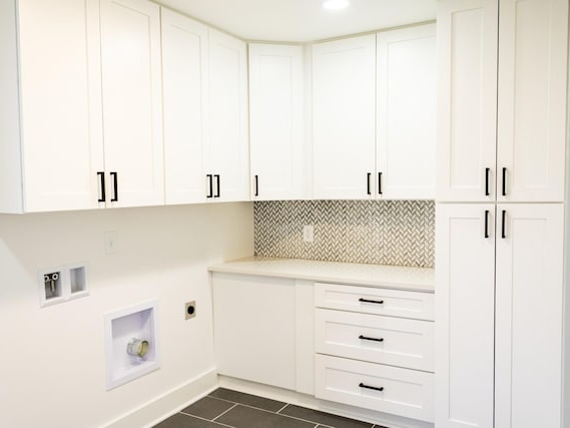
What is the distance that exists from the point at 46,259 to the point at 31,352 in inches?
17.1

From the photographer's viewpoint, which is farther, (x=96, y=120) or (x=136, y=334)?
(x=136, y=334)

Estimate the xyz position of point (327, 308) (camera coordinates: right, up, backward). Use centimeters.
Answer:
(26, -58, -287)

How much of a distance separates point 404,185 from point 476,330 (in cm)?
95

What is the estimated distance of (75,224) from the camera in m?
2.34

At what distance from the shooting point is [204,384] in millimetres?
3197

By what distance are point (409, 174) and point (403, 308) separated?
81 cm

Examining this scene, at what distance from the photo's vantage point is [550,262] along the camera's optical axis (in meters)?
2.21

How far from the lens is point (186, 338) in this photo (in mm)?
3064

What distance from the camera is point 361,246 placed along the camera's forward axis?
11.0ft

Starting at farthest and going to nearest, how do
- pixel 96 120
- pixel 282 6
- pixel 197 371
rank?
pixel 197 371
pixel 282 6
pixel 96 120

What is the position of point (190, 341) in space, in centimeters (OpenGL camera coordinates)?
(-64, -86, -310)

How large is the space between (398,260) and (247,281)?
1.05 meters

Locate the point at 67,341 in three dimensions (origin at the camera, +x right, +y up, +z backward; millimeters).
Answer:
(-1090, -638, -2291)

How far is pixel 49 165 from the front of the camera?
1.89 metres

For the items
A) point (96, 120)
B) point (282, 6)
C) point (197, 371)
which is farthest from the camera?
point (197, 371)

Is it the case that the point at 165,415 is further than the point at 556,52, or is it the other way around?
the point at 165,415

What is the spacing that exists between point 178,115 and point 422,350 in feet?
6.23

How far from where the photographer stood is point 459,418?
243cm

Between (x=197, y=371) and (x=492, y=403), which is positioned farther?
(x=197, y=371)

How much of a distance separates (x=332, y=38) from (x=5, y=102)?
6.58 feet

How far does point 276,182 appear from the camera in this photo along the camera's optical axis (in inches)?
125

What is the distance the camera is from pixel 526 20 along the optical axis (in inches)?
86.2
